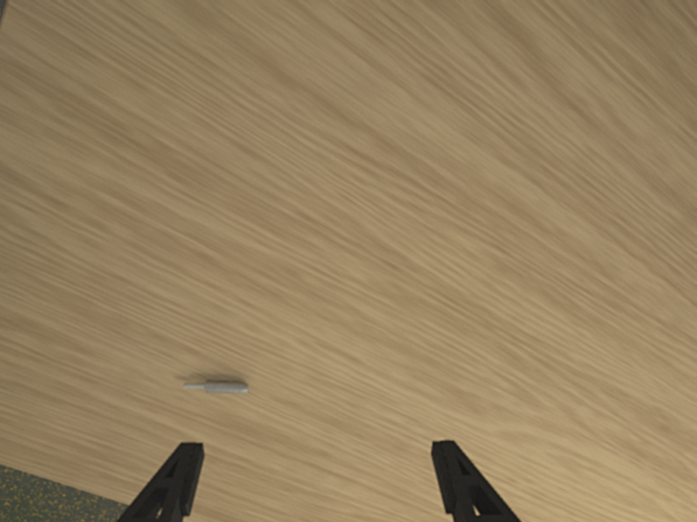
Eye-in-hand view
> Which way must you shift to be aligned with the surface at (217, 172): left or right?
Left
> Which one is less far from the gripper tips: the surface at (279, 236) or the surface at (88, 69)?
The surface at (279, 236)
> If I wanted my jaws lined up with the plug, how far would I slide sideways?
3.1 inches left
> Along the gripper's pointing direction, how far is the fingertip plane from the plug?
Roughly 8.0 inches
